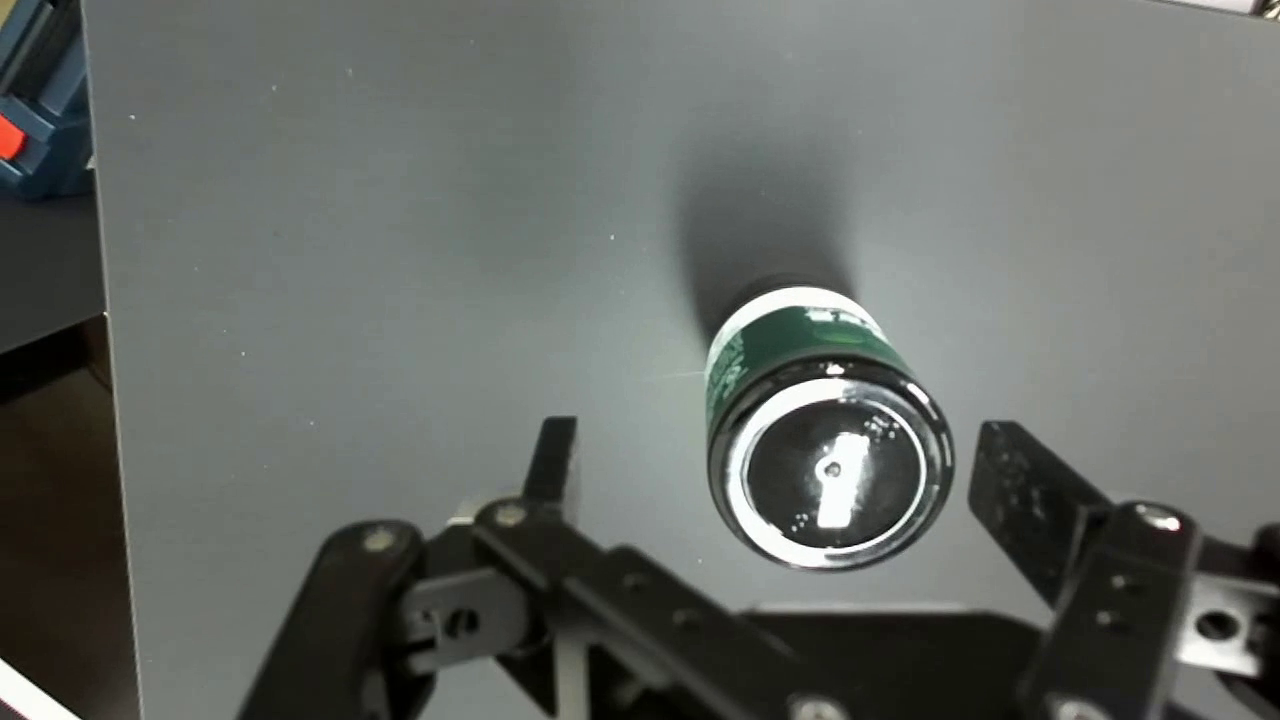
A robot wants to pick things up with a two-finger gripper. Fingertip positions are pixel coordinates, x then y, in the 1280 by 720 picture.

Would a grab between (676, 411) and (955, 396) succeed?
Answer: Yes

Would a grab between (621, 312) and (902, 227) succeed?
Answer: No

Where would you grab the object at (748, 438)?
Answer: [[679, 470], [961, 375]]

